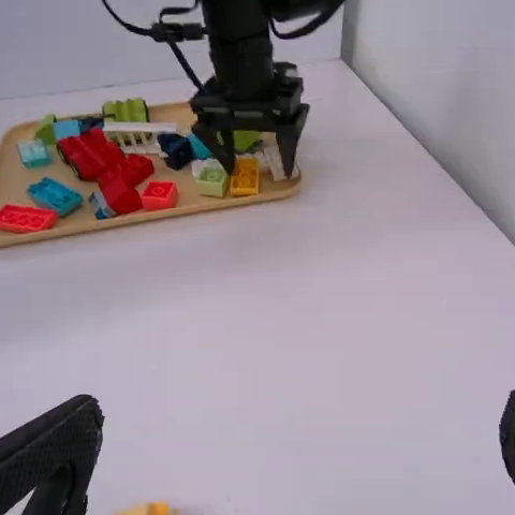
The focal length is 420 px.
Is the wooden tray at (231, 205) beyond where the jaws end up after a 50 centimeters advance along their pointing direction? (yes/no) no
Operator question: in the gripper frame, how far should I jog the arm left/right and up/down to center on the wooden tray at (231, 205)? left by 86 millimeters, down by 84 millimeters
